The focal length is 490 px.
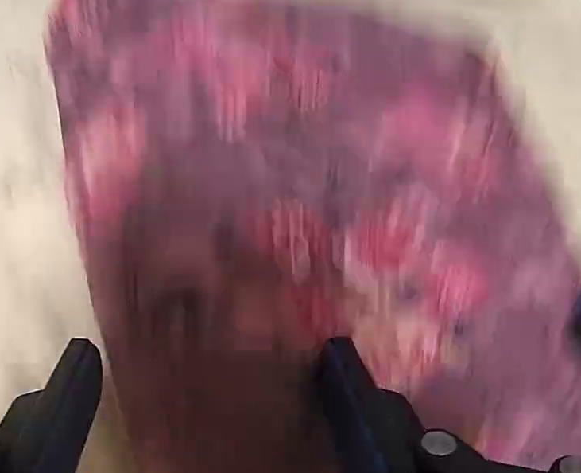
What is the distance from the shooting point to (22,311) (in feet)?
0.436

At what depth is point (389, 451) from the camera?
8.2 centimetres

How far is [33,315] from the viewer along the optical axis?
134 mm

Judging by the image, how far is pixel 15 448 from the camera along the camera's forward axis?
0.227ft

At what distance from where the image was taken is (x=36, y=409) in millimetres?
82

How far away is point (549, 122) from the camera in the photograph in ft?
0.967

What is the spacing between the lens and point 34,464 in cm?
6.7

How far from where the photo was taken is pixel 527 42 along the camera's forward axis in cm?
34.8

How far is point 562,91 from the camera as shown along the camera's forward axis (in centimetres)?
32.4
